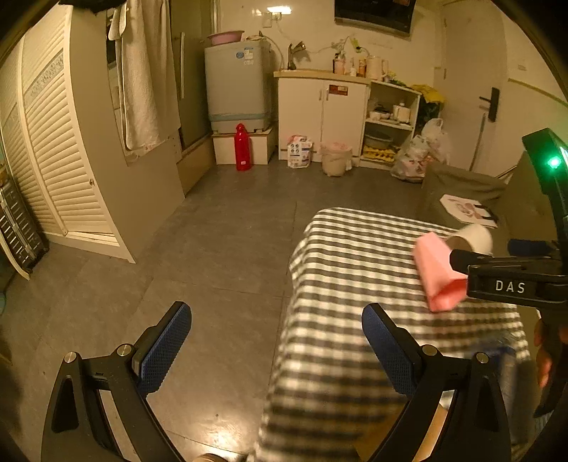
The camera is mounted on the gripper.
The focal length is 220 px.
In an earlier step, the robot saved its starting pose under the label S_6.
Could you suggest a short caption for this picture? Gripper beside a checked tablecloth
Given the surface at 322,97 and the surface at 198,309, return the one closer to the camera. surface at 198,309
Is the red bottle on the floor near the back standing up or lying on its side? The red bottle is standing upright.
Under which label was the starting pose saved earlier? The label S_6
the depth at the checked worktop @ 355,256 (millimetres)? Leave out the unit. 291
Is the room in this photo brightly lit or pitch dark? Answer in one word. Bright
